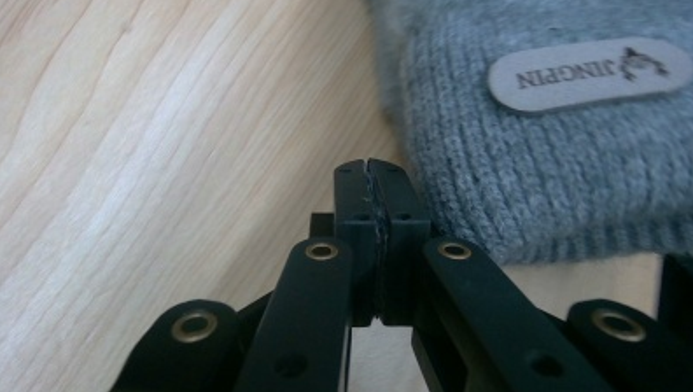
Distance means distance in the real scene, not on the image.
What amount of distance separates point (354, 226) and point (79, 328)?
0.286ft

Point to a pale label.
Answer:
(592, 72)

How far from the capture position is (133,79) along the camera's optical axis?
0.134 metres

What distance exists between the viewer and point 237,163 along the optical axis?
133 millimetres

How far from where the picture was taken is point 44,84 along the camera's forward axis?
0.412 ft

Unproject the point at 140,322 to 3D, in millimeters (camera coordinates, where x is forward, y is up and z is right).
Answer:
(110, -37, -61)

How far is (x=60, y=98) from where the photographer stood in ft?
0.411

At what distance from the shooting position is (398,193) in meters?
0.095

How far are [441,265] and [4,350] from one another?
0.118 m

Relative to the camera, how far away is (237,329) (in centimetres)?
6.0

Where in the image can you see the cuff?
(562,154)

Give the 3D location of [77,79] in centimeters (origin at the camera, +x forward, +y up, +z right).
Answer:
(12.9, 4.0, -9.3)

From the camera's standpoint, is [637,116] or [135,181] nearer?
[637,116]

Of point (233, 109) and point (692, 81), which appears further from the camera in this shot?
point (233, 109)

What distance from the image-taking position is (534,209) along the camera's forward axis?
100mm

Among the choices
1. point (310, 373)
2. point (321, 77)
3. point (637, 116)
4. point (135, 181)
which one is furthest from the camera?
point (321, 77)

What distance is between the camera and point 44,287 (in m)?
0.107

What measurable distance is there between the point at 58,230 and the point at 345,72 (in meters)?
0.115
